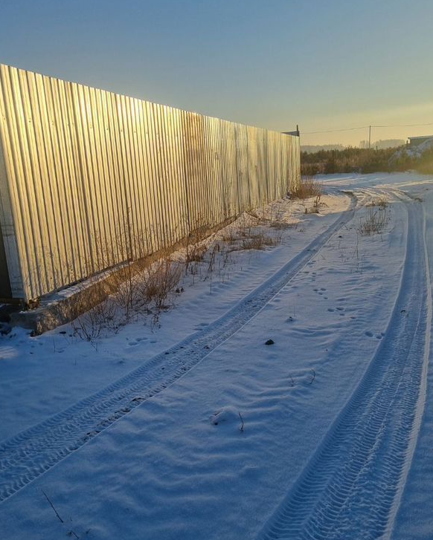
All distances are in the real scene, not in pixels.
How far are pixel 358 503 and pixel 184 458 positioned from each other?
3.57ft

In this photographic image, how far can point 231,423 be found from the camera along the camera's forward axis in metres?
3.23

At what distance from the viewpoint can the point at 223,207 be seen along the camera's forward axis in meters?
12.5

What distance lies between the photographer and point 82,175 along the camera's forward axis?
20.1 feet

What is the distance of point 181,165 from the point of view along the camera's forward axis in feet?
31.7

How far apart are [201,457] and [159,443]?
350 millimetres

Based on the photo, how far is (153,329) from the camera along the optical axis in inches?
204

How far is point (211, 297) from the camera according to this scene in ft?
21.2

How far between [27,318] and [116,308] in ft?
3.95

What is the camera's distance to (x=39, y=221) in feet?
17.4

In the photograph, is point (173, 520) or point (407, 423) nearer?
point (173, 520)

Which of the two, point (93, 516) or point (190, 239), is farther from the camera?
point (190, 239)

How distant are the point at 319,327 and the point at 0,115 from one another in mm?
4213

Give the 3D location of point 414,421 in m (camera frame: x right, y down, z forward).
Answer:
(1.43, 1.10, 3.16)

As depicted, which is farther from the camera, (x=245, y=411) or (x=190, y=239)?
(x=190, y=239)

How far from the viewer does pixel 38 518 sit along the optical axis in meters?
2.34

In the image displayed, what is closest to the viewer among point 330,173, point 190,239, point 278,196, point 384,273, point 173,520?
point 173,520

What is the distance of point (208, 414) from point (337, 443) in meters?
0.97

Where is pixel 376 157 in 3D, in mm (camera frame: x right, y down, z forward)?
(13568, -9548, 37766)

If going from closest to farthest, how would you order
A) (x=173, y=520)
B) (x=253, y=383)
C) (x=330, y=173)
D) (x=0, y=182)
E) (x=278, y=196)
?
(x=173, y=520), (x=253, y=383), (x=0, y=182), (x=278, y=196), (x=330, y=173)

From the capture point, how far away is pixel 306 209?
15273 mm

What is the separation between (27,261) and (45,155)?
135 centimetres

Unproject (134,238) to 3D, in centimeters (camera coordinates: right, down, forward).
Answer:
(-144, -56, 755)
